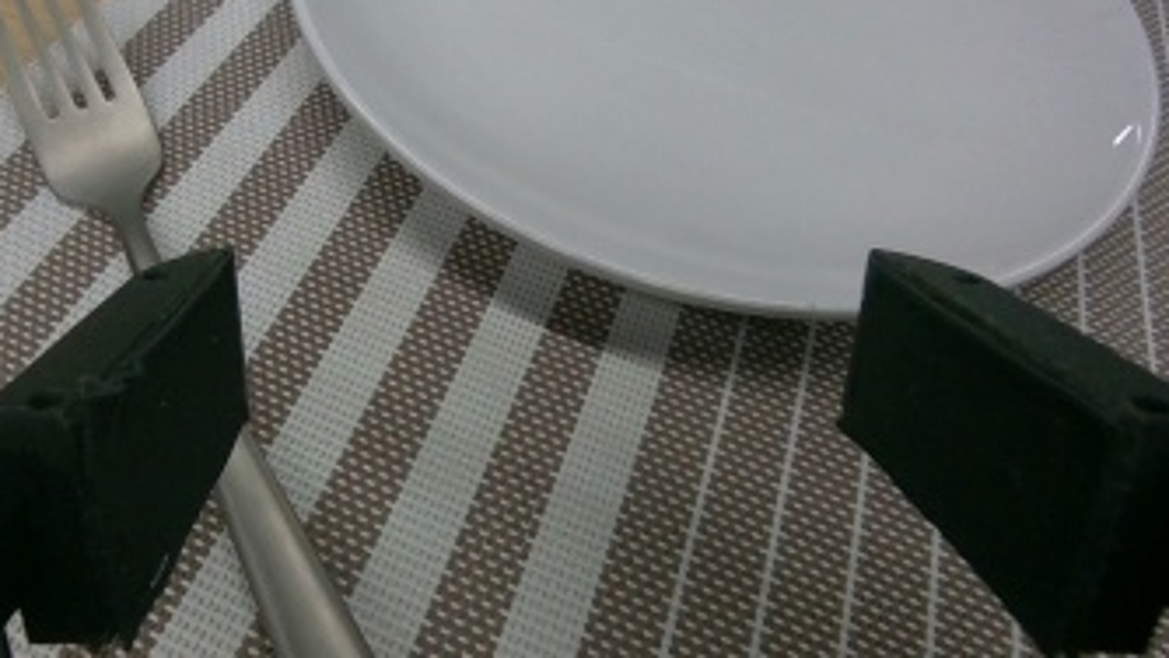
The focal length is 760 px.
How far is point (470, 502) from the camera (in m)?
0.123
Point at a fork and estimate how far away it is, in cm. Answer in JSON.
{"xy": [89, 127], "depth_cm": 15.6}
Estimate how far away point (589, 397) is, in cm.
13.4
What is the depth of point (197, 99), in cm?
16.7
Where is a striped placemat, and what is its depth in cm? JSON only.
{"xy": [579, 484], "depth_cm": 12.5}
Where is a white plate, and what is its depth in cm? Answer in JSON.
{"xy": [743, 43], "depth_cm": 18.5}
